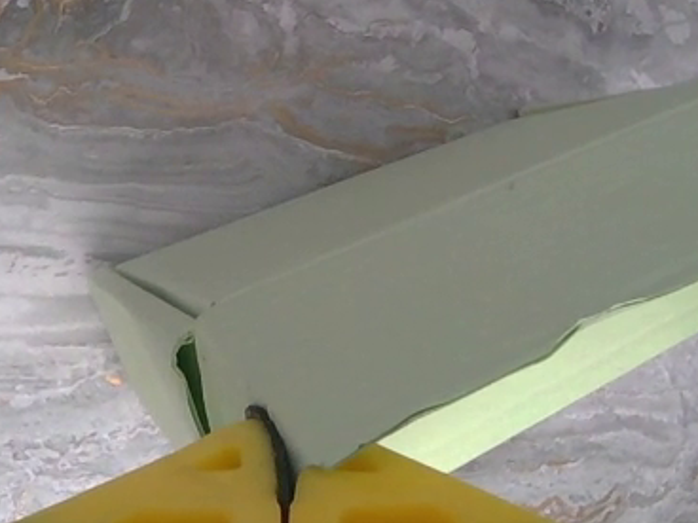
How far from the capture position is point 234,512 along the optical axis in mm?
71

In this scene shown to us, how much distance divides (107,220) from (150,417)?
5.8cm

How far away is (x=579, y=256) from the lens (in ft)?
0.336

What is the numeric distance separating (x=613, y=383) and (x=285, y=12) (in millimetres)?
178

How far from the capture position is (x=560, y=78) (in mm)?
263

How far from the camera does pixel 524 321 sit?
93 millimetres

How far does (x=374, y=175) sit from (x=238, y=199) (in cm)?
4.2

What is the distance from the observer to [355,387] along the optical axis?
0.086m

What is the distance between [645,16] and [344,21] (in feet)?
0.392

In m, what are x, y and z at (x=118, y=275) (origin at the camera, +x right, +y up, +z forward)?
(-0.061, -0.004, 0.194)

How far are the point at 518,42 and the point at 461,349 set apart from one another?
0.625 ft

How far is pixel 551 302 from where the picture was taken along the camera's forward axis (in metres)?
0.095

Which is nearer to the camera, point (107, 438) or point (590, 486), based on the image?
point (107, 438)

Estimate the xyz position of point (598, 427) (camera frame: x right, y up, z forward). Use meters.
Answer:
(0.089, -0.059, 0.286)

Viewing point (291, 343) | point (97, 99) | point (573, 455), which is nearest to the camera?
point (291, 343)

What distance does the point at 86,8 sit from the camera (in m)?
0.197

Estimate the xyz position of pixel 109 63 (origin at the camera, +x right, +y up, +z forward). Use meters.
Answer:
(-0.068, 0.056, 0.202)

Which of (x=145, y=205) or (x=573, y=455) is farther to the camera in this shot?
(x=573, y=455)

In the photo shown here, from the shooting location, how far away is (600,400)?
285 mm

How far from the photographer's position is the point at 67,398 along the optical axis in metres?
0.209

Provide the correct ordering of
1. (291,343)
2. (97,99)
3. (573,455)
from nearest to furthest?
(291,343) < (97,99) < (573,455)

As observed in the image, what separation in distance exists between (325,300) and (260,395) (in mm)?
18
